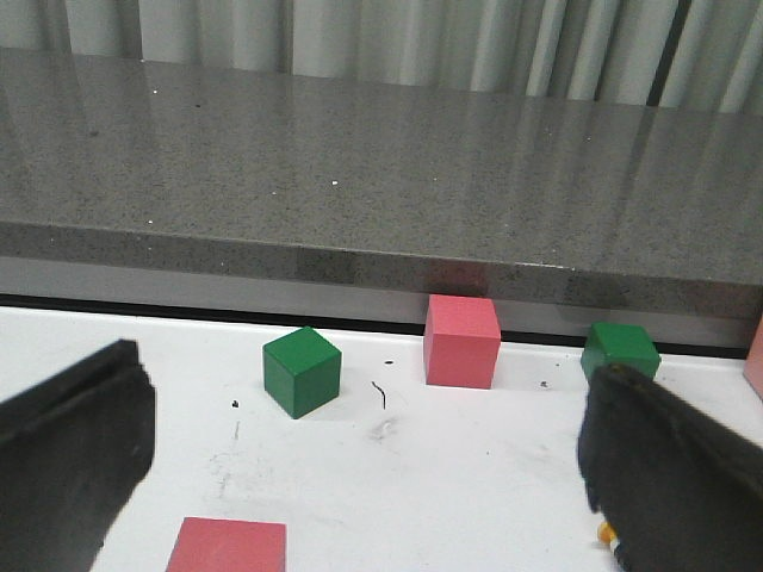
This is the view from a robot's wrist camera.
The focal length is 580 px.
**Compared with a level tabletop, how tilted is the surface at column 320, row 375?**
87°

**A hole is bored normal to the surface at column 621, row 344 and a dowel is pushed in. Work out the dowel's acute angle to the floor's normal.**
1°

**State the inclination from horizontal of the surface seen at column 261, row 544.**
18°

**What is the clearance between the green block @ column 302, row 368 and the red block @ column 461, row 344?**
0.078 m

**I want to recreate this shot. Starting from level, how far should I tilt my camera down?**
33°

